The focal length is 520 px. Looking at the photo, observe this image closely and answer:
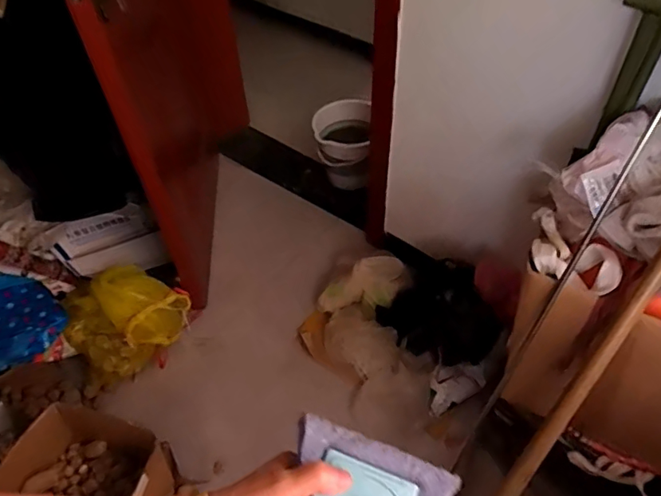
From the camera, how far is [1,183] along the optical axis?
1.422 meters

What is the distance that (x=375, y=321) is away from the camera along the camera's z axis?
1.479 metres

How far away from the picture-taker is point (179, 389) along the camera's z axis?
151.2cm

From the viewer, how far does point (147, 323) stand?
1.416 m

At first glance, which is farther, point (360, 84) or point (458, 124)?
point (360, 84)

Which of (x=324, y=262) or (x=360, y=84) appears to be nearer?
(x=324, y=262)

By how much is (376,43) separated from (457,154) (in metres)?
0.362

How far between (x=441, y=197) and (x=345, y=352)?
0.528 meters

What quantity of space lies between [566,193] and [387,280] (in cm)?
74.7

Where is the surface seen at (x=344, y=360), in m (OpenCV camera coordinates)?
(0.042, 0.326, 1.499)

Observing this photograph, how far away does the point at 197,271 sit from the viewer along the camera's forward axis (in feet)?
5.294

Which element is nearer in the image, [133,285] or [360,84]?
[133,285]

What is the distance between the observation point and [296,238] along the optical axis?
6.164 feet

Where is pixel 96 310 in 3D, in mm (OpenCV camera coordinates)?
(-644, 172, 1427)

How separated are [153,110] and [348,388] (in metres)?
1.162

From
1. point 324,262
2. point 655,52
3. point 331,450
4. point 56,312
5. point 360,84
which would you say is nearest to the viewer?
point 331,450

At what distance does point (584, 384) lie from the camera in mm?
795

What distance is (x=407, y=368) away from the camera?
1.420 m

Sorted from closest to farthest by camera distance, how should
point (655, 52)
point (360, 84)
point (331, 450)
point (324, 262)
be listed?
point (331, 450), point (655, 52), point (324, 262), point (360, 84)

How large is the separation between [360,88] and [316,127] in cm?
44.9

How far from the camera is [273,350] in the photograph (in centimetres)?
156.8

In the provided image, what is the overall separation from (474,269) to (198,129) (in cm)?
119.2

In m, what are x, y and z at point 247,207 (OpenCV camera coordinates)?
(-0.304, -0.148, 1.897)
